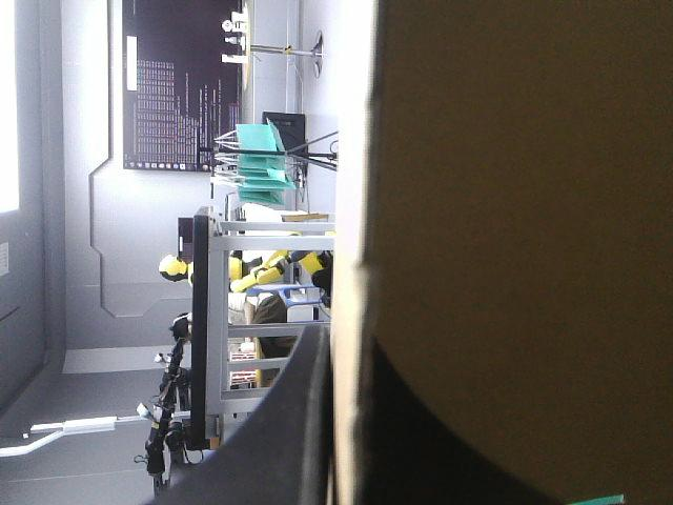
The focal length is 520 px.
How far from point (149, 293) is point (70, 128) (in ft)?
6.60

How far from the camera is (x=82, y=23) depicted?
572.6cm

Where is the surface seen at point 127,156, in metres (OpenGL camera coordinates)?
(-2.298, 0.790, -5.872)

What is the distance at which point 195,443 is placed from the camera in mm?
1934

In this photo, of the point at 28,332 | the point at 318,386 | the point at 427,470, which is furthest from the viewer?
the point at 28,332

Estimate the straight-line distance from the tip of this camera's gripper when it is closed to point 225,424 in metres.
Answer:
2.04

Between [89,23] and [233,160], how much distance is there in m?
2.97

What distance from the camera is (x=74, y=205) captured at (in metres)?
5.82

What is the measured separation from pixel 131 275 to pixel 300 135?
2504 millimetres

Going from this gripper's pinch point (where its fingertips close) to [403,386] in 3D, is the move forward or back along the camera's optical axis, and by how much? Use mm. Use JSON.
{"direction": "back", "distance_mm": 32}

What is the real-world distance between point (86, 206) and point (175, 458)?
14.694 ft

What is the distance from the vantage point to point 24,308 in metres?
5.22

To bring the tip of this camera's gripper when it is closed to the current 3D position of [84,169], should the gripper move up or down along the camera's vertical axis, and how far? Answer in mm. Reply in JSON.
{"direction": "up", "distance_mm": 660}

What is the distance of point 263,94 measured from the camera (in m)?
6.12

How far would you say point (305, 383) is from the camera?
89 millimetres

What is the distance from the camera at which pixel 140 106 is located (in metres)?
5.85

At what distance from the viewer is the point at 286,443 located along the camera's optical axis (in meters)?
0.07

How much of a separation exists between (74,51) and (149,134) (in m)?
1.17

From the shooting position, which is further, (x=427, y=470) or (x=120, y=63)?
(x=120, y=63)

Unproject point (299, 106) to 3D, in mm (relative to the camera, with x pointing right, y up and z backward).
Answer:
(-397, 1428, -6193)

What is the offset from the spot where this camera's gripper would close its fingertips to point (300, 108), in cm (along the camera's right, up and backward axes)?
(-38.5, 143.0, -605.7)

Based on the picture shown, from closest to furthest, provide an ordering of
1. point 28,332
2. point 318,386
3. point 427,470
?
point 427,470, point 318,386, point 28,332

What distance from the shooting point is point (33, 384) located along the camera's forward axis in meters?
5.32

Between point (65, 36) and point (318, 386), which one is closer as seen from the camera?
point (318, 386)

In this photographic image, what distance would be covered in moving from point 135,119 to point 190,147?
663 mm

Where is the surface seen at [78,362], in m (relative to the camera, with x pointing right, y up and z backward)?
(-2.817, -1.509, -5.823)
